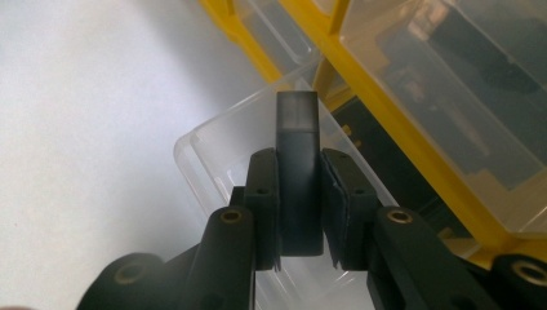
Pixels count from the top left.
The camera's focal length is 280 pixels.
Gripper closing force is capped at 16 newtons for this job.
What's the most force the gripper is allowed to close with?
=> 16 newtons
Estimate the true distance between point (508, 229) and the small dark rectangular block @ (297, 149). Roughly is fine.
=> 0.09 meters
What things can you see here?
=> A black gripper, a dark rectangular block, a clear plastic bin, and a yellow-framed case with clear panels on a pale surface.
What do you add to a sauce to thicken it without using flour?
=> Cornstarch mixed with cold water
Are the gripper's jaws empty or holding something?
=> Holding something
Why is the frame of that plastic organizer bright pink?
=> The frame is actually yellow, not pink.
